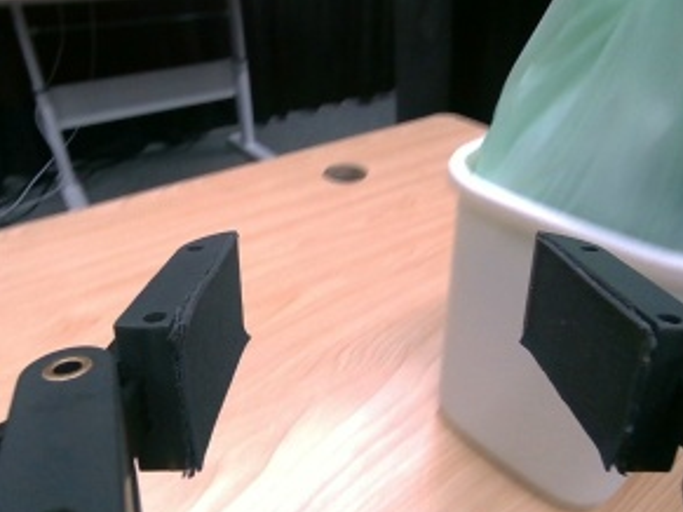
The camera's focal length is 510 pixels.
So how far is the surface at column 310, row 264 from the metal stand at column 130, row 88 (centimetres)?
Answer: 180.1 centimeters
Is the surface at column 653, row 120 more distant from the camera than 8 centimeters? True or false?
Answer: True
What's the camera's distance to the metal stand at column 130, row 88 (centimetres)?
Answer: 192.4 centimeters
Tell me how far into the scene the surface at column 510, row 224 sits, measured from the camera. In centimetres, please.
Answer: 20.2 centimeters
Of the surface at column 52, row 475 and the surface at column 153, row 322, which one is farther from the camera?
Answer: The surface at column 153, row 322
